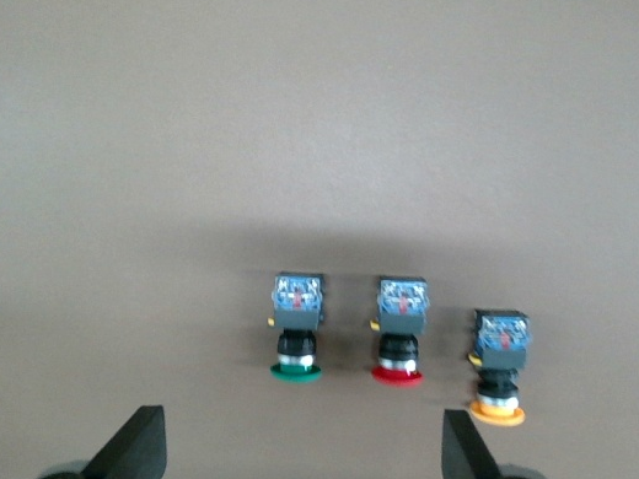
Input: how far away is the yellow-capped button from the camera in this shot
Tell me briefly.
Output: Maybe 13.1 inches.
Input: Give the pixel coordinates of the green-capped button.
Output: [296, 328]
